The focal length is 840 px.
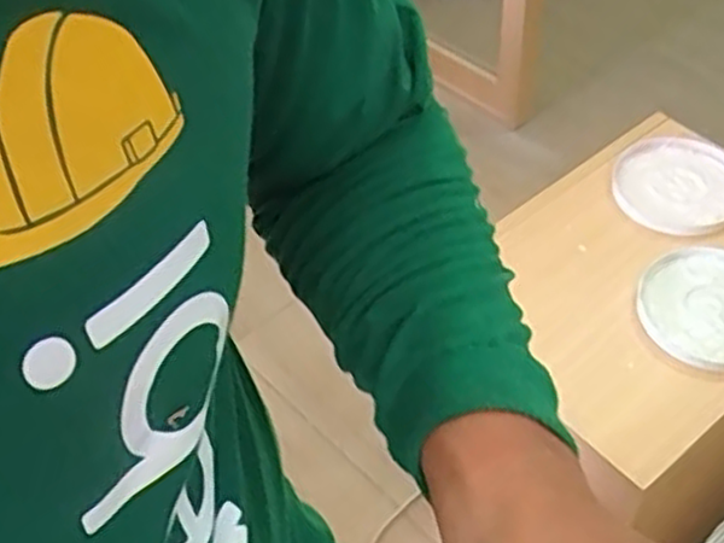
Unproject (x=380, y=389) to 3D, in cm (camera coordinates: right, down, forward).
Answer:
(0.7, 4.4, 31.8)

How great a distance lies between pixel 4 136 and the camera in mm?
187

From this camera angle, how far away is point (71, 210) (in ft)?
0.661

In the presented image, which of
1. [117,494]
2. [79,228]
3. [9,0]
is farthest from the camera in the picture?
[117,494]

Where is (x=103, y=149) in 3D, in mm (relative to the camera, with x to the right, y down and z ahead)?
(-62, -30, 205)

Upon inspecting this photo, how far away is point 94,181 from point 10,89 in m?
0.029

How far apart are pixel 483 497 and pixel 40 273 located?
14.3cm

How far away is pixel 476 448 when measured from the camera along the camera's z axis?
0.878 ft

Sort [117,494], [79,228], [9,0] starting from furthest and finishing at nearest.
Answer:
1. [117,494]
2. [79,228]
3. [9,0]

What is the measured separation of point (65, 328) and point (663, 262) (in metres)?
0.965

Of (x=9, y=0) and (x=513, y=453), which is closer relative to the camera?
(x=9, y=0)

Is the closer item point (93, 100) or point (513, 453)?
point (93, 100)

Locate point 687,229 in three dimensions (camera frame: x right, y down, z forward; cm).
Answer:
(42.2, -5.4, 108.7)

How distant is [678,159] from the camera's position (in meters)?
1.182

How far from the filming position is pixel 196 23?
0.742ft

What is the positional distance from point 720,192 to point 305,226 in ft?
2.961

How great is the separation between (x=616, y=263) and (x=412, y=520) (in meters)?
0.651

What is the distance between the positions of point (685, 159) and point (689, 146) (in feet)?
0.086

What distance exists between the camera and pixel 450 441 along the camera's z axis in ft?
0.897

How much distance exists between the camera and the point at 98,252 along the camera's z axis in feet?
0.689

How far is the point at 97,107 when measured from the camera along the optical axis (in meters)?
0.202

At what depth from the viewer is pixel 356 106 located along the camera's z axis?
0.346m

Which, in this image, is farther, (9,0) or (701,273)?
(701,273)
